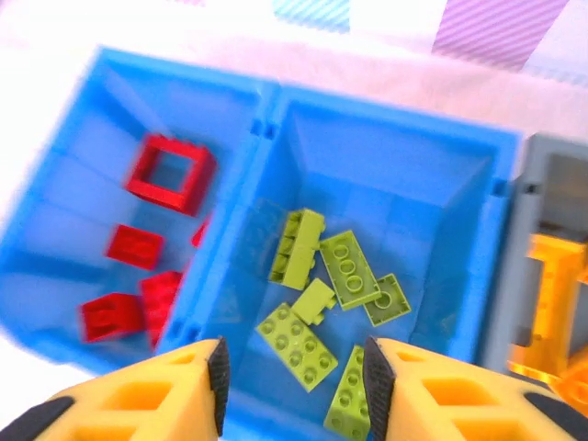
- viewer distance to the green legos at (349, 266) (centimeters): 29.3
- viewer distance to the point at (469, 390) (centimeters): 6.8
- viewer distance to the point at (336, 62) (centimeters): 37.4
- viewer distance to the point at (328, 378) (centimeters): 29.0
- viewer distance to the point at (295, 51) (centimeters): 38.5
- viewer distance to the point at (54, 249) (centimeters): 28.3
